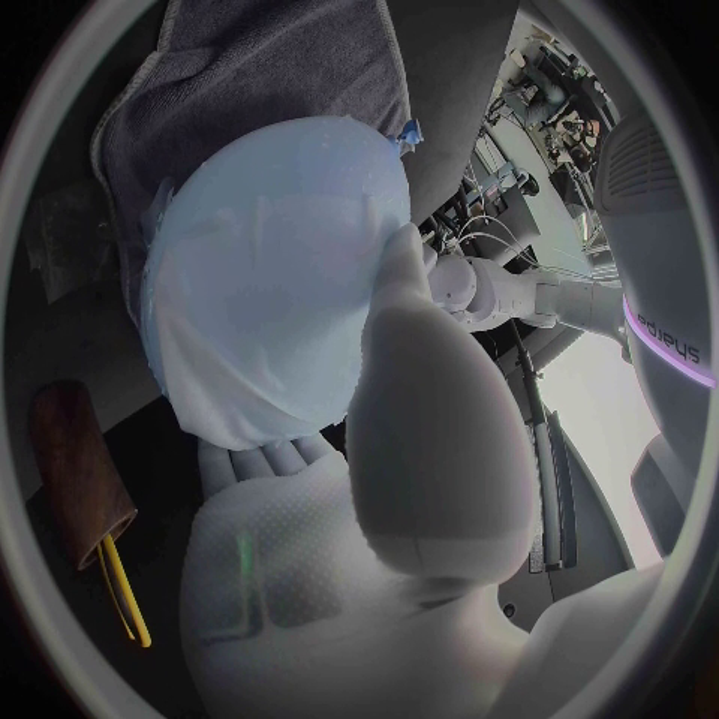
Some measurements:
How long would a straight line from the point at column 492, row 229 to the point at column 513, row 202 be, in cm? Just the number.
22.0
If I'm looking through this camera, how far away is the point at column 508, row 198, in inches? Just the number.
35.4
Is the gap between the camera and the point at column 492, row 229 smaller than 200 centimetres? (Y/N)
Y
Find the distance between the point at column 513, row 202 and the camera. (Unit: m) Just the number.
0.889
